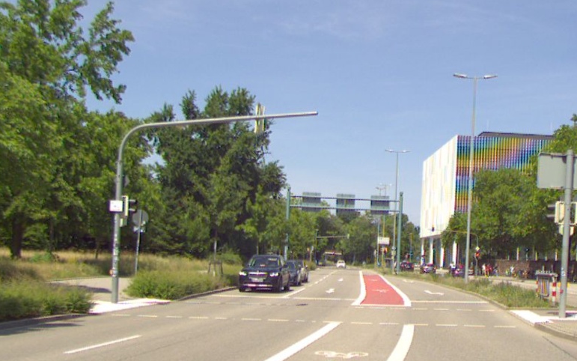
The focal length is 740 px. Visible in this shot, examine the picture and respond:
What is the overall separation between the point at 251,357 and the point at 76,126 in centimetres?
2807

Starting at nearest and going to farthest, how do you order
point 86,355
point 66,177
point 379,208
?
point 86,355, point 66,177, point 379,208

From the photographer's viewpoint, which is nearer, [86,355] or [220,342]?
[86,355]

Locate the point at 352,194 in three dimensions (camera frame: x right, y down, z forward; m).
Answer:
(6.09, 1.30, 70.44)

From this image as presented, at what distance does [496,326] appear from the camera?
664 inches

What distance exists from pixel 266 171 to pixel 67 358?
69507 mm

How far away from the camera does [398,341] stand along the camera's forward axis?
13.6 metres

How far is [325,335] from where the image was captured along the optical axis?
14680 millimetres

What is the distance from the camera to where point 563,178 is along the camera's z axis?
20619 mm

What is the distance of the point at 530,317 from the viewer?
19211 millimetres

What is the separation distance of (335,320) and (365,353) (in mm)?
6581

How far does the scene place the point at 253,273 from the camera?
106 feet

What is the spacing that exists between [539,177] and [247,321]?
9237mm

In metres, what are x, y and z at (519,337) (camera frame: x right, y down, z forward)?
(4.71, 3.05, 14.62)

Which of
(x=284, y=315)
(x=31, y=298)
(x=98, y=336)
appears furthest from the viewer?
(x=284, y=315)

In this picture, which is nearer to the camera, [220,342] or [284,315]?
[220,342]

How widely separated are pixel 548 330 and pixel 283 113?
998cm

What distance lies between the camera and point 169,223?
6945 centimetres

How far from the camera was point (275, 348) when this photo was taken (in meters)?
12.5

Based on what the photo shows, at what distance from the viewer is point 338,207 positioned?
70.3 m

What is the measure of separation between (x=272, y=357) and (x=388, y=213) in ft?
196

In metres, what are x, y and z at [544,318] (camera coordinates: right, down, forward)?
(6.79, 3.50, 19.07)

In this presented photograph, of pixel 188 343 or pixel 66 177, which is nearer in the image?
pixel 188 343
